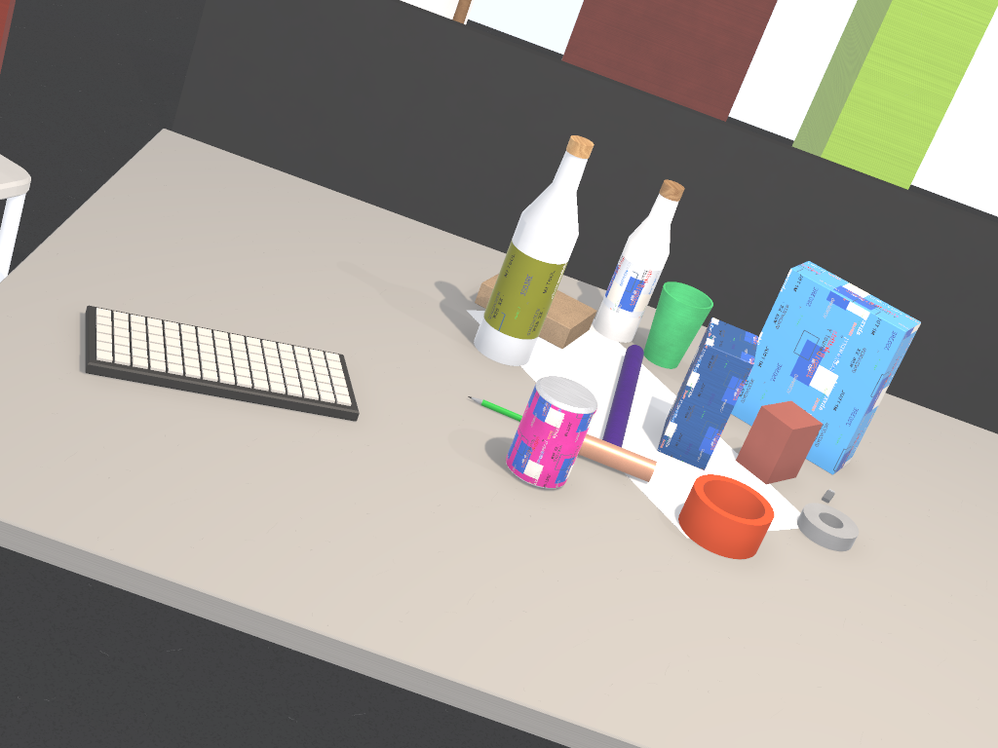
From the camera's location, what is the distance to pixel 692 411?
6.456 feet

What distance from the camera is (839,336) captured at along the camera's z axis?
2.06 m

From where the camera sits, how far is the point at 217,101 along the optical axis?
2462 millimetres

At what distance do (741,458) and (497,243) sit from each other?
0.64 meters

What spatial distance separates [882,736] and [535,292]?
0.70 meters

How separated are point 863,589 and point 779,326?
393 mm

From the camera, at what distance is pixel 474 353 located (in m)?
2.07

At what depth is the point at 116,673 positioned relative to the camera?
2425 mm

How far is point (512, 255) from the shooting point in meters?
2.02

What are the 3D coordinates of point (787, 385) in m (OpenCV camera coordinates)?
(0.377, 0.015, 2.114)

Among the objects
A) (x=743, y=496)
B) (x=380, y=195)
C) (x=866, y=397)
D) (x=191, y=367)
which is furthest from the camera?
(x=380, y=195)

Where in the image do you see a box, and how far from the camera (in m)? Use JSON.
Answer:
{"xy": [826, 358], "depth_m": 2.077}

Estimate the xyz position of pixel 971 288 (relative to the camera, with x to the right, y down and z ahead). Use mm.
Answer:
(716, -129, 2455)

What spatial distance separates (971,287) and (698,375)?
70.7 centimetres

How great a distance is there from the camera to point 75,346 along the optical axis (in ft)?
5.74

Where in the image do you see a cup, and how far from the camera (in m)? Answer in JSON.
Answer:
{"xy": [675, 323], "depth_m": 2.188}

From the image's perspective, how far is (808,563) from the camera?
187.9cm

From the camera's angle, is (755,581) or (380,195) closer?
(755,581)

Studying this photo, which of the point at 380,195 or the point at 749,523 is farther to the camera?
the point at 380,195
